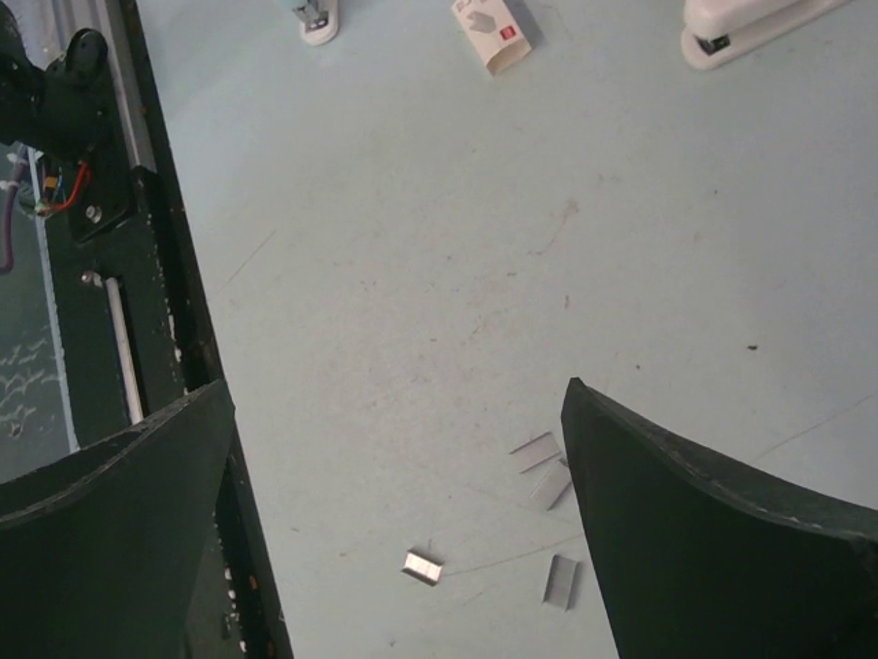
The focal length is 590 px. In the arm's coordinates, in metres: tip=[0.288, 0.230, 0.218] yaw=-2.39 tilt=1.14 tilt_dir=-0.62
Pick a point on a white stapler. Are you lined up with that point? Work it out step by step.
White stapler: at (733, 26)
Where the gripper would land if lowered straight down: (541, 426)
Offset right in the image ≈ 0.113 m
Offset up in the image ≈ 0.198 m
Image right, in the arm's axes = (cos(yaw), sin(yaw)) = (cos(-2.39), sin(-2.39)) = (-0.731, -0.683)
Image up, in the arm's axes = (-sin(yaw), cos(yaw)) = (0.683, -0.731)
Move = offset right × image right + offset up × image up = 0.113 × (-0.731, -0.683) + 0.198 × (0.683, -0.731) = (0.053, -0.222) m
Goal = tip + move = (0.288, 0.230) + (0.053, -0.222) = (0.341, 0.008) m
Distance to move = √(0.053² + (-0.222)²) = 0.228 m
Lined up (within 0.02 m)? 0.228 ≥ 0.02, so no
